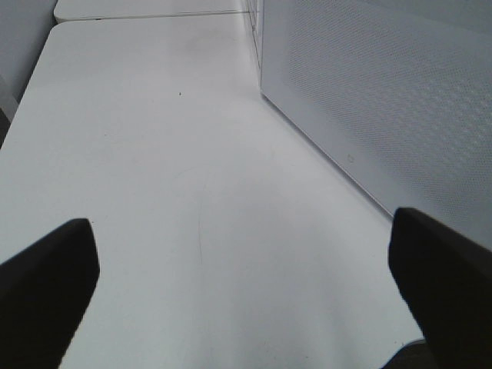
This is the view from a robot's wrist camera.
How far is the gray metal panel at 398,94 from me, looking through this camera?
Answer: 0.324 m.
